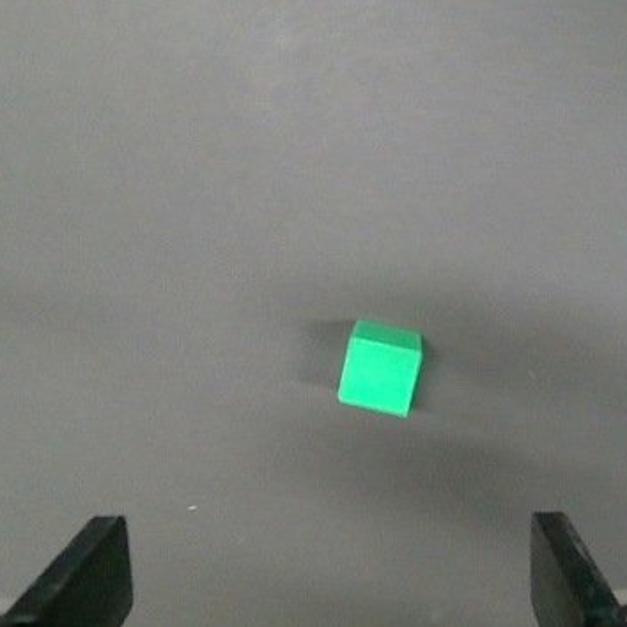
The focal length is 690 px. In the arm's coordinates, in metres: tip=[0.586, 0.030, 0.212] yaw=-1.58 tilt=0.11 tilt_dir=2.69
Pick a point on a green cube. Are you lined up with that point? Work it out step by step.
Green cube: at (383, 369)
Where the gripper would land: (372, 354)
Error right in the picture ≈ 0.005 m
Error up in the picture ≈ -0.008 m
Picture right, in the arm's axes = (cos(yaw), sin(yaw)) = (cos(-1.58), sin(-1.58)) = (-0.009, -1.000)
Picture up, in the arm's axes = (-sin(yaw), cos(yaw)) = (1.000, -0.009)
Move = error right * picture right + error up * picture up = 0.005 * (-0.009, -1.000) + (-0.008) * (1.000, -0.009) = (-0.008, -0.005) m
Goal = tip + move = (0.586, 0.030) + (-0.008, -0.005) = (0.578, 0.025) m
Length of the move = sqrt((-0.008)^2 + (-0.005)^2) = 0.009 m
Lined up (within 0.02 m)? 0.009 < 0.02, so yes
